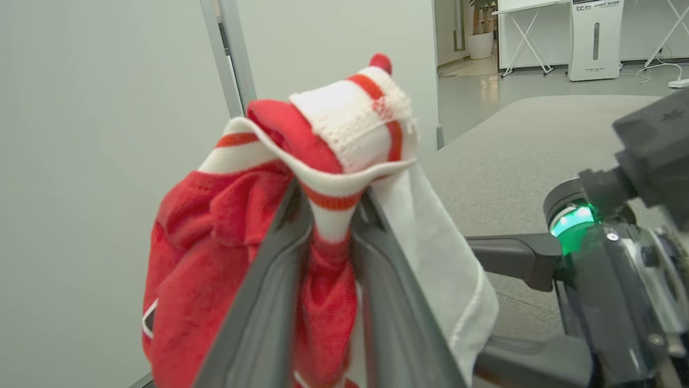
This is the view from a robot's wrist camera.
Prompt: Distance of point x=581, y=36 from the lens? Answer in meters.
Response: 2.644m

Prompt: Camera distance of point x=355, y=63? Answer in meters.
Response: 1.018m

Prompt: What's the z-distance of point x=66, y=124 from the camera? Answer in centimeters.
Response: 50.9cm

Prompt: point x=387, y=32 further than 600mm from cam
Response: Yes

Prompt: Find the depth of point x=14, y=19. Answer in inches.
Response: 16.9in

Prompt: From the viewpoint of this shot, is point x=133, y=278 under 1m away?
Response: Yes

